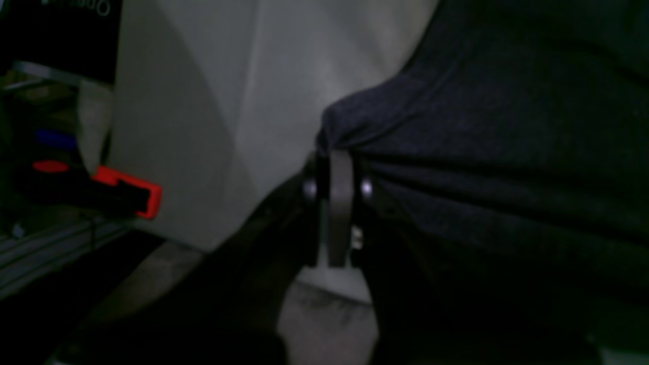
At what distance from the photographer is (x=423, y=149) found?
175 millimetres

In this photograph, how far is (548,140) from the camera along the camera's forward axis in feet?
0.55

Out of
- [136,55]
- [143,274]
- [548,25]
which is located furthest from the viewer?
[143,274]

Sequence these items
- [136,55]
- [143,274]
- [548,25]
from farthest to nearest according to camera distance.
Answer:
[143,274]
[136,55]
[548,25]

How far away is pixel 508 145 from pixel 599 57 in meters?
0.07

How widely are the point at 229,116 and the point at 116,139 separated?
0.335 feet

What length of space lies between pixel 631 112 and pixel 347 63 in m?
0.17

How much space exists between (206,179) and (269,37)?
11.7 centimetres

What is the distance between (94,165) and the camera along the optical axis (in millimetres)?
227

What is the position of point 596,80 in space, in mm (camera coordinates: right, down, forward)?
(158, -62, 160)

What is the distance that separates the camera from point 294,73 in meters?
0.20

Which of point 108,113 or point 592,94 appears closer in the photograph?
point 592,94

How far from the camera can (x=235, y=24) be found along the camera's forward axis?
0.19 m

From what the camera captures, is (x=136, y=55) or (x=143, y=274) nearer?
(x=136, y=55)

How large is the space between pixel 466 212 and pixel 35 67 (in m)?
1.02

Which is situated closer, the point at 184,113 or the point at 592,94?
the point at 592,94

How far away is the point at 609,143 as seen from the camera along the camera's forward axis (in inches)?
6.38

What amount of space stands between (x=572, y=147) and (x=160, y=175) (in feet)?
0.96

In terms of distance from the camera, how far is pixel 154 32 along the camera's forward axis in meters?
0.20

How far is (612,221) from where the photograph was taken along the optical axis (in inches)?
6.51

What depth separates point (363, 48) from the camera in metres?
0.19

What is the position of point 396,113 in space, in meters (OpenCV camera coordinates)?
(0.042, -0.045, 0.174)

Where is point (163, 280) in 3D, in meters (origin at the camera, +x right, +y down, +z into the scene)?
(-0.727, 0.416, 1.196)
